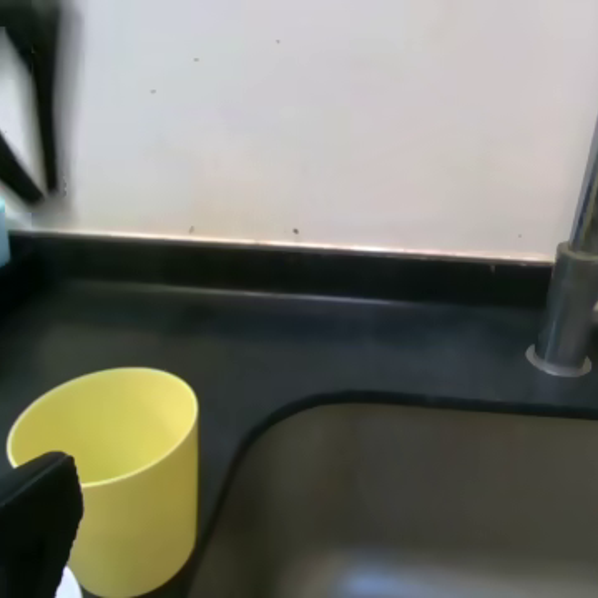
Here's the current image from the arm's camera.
end effector to the faucet seen at 585,301 axial:
26 centimeters
forward gap from the fingertips along the gripper's axis to the yellow cup seen at 115,417:
13 centimeters
the yellow cup seen at 115,417 left-right relation to gripper:
Left
